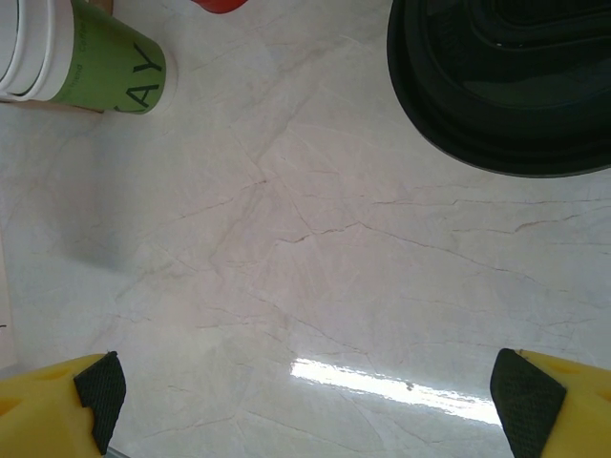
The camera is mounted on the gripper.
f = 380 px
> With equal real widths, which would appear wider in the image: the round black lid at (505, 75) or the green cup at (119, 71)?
the round black lid
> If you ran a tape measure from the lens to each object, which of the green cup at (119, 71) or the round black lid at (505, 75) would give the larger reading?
the green cup
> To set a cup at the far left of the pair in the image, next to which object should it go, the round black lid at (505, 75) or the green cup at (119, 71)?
the green cup
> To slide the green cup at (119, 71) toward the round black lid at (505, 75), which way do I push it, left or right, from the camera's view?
right
